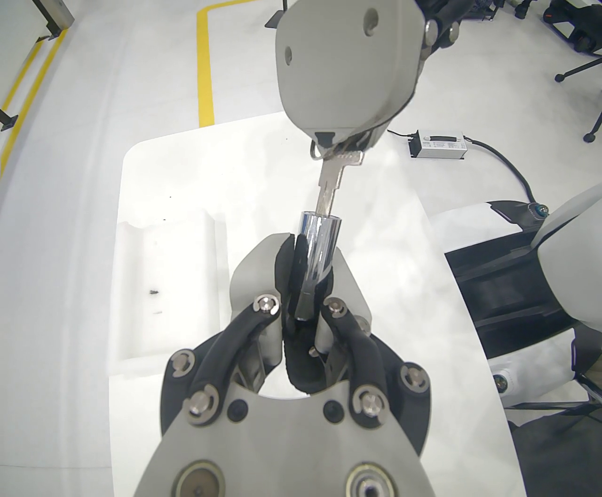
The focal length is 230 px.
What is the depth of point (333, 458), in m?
0.048
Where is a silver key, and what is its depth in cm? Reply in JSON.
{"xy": [333, 166], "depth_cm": 10.3}
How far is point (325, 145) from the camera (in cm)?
8.8
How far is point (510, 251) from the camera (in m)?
0.674
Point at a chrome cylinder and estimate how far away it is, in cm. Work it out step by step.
Position in the image: (320, 230)
Endpoints: (299, 320), (321, 215)
Apparent span = sqrt((321 - 299)**2 + (320 - 215)**2) = 107 px
True span ~ 5.2 cm
Distance from the camera = focal length * true span / apparent span = 230 * 5.2 / 107 = 11.2 cm
